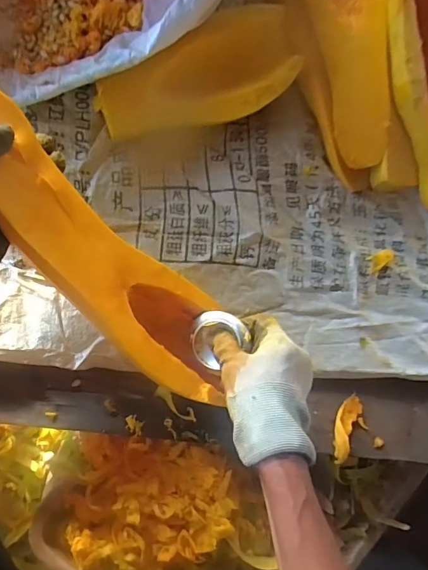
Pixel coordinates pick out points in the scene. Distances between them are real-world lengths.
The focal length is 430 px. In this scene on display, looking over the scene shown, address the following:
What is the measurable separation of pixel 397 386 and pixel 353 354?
0.067 m

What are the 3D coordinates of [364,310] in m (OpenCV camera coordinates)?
(0.168, 0.035, 0.536)

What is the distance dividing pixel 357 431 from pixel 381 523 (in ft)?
0.502

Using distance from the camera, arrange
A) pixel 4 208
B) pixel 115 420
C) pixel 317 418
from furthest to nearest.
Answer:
pixel 317 418
pixel 115 420
pixel 4 208

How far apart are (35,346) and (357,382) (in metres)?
0.359

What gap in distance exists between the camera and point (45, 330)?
0.408m

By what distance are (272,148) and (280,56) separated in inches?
3.46

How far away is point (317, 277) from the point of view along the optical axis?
1.725 ft

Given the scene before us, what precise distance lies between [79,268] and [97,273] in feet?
0.053

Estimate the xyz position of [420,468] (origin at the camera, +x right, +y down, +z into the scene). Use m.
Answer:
(0.262, 0.243, 0.591)

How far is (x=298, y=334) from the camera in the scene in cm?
50.5

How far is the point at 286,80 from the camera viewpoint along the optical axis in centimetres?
49.8

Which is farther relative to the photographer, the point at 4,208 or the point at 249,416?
the point at 249,416

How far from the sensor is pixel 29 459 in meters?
0.669

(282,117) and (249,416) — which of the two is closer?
(249,416)

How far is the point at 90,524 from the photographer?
470 mm

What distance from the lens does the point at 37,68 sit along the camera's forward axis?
0.440 metres

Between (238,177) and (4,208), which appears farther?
(238,177)

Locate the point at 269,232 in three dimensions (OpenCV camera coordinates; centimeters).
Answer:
(5.6, -5.4, 51.1)

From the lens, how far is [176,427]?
447 millimetres

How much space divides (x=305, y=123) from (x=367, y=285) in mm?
200

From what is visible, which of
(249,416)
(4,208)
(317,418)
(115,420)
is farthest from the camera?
(317,418)

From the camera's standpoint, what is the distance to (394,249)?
567 millimetres
